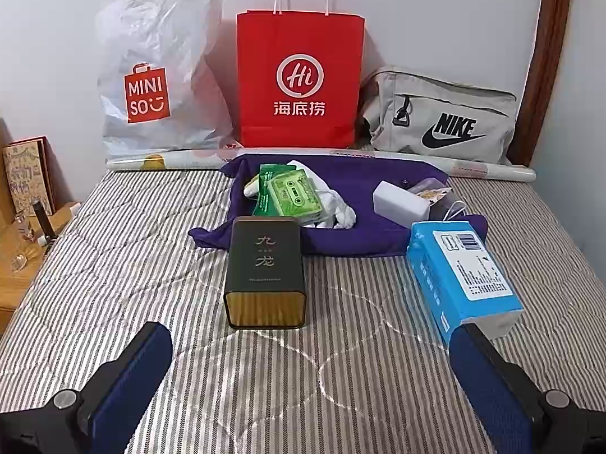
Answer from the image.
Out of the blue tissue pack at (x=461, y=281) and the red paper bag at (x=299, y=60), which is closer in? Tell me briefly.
The blue tissue pack is nearer the lens.

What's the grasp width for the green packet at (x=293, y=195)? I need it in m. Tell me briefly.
My estimate is 0.055 metres.

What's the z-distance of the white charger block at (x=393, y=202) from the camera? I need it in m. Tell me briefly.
Estimated at 0.479 metres.

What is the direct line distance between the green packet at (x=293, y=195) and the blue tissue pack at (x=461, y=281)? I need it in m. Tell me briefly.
0.236 metres

